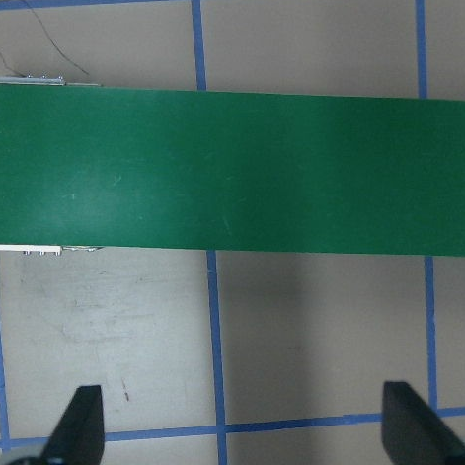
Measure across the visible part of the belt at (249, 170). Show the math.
True size ≈ 14.9 cm
Endpoints: (247, 250), (251, 93)
Size in the image = sqrt((251 - 247)^2 + (250 - 93)^2) = 157 px
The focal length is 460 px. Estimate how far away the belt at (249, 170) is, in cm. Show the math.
Depth = focal length * true size / size in the image = 460 * 14.9 / 157 = 43.7 cm
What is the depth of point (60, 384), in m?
0.51
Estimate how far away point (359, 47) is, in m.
0.50
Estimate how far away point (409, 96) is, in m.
0.50
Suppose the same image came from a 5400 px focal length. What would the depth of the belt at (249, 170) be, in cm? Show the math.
Depth = focal length * true size / size in the image = 5400 * 14.9 / 157 = 512.5 cm
